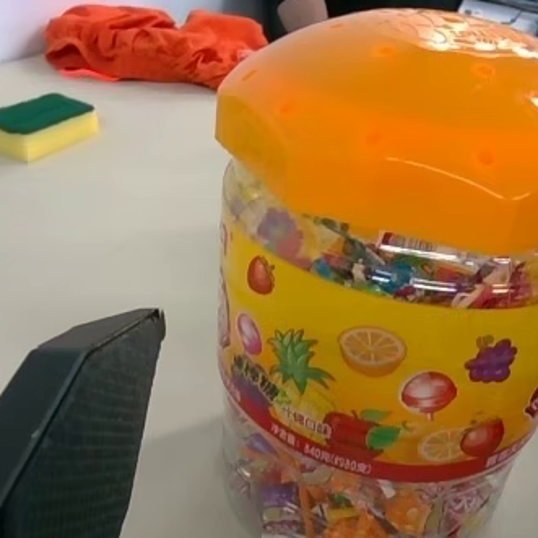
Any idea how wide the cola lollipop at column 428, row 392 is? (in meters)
0.014 m.
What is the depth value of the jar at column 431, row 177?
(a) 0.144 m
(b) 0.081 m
(a) 0.144 m
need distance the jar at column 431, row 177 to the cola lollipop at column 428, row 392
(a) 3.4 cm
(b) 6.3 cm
(b) 6.3 cm
